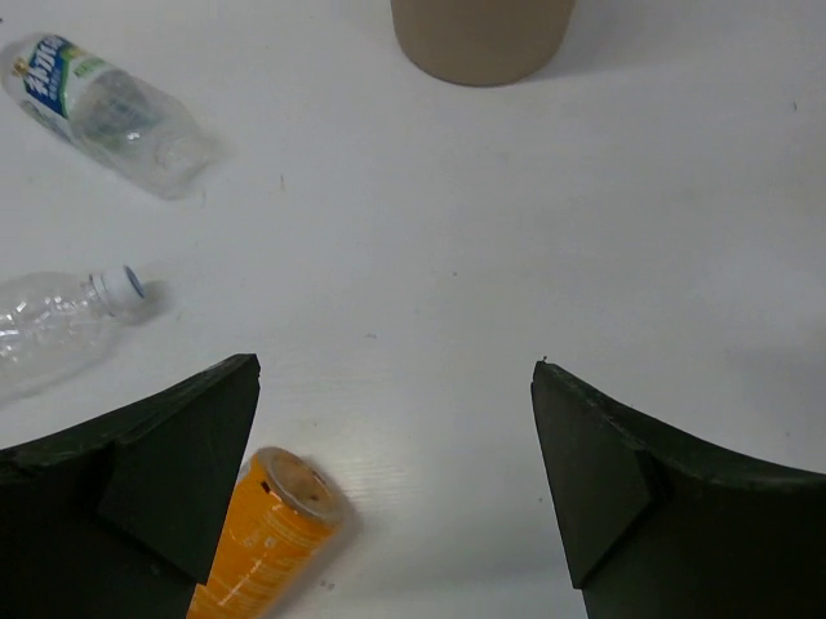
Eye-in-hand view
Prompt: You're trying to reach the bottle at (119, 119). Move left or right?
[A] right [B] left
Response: [B] left

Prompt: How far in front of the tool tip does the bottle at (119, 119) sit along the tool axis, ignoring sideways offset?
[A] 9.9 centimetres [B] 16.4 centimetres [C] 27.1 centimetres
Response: [C] 27.1 centimetres

